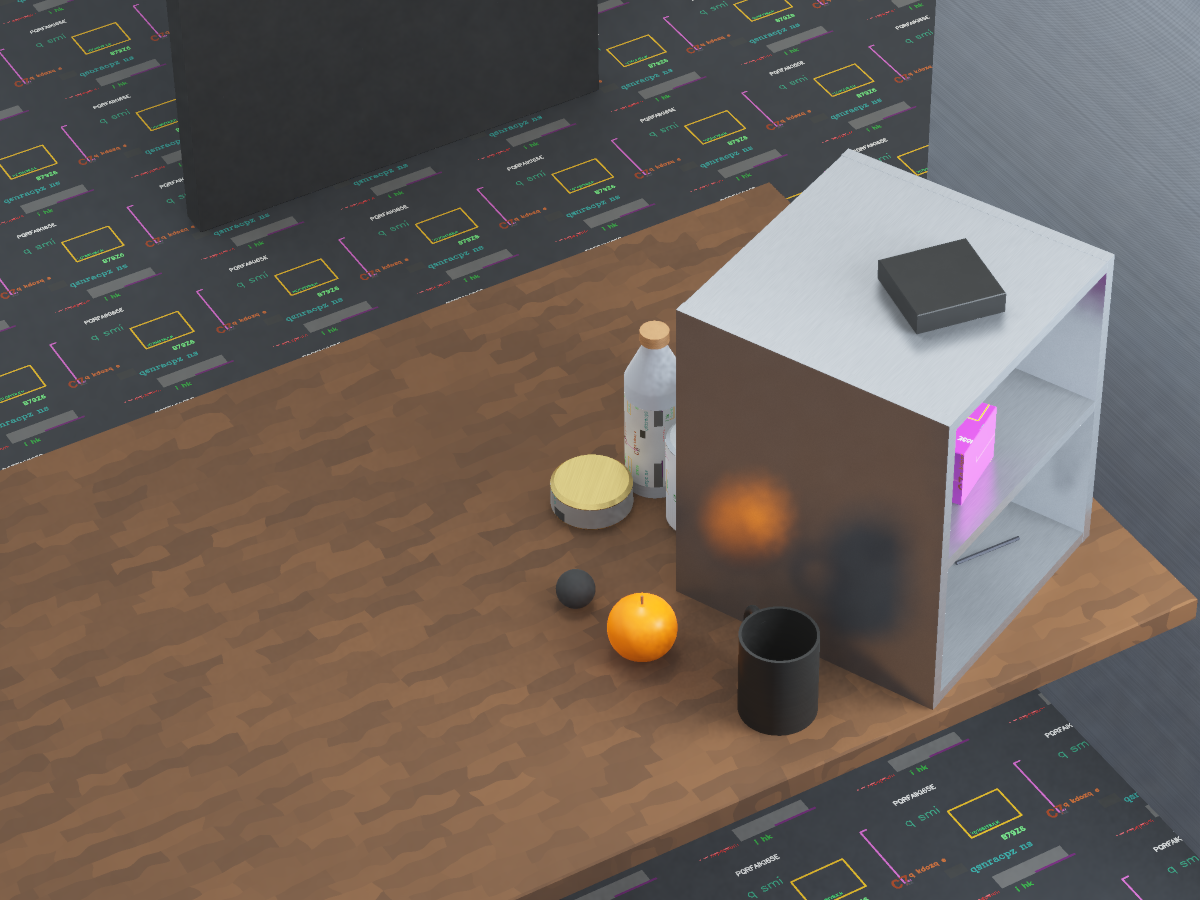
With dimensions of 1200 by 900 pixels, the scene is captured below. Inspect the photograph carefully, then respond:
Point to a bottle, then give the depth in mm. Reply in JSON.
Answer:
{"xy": [649, 409], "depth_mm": 4142}

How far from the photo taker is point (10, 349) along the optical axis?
5492mm

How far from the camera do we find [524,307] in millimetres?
4458

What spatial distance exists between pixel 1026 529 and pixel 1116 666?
67.0cm

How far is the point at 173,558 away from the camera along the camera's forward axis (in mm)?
4161

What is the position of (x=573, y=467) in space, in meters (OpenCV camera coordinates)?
(-0.027, 0.018, 4.206)

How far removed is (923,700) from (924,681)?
0.026 m

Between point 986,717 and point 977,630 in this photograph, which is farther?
point 986,717

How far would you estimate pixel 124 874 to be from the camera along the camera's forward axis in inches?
150.90

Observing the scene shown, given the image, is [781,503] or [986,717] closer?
[781,503]

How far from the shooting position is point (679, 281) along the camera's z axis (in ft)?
14.727

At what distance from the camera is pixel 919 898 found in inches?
186.04

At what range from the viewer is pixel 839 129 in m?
5.840

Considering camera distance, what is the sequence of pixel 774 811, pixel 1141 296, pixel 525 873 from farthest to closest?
pixel 774 811
pixel 1141 296
pixel 525 873

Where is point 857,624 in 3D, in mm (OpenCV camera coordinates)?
(250, 170, 3978)

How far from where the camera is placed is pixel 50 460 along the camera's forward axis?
427.7 centimetres

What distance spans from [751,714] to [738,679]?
36mm

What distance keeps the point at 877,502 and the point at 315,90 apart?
196.5 cm

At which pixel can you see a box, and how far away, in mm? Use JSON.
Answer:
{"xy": [941, 286], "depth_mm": 3861}
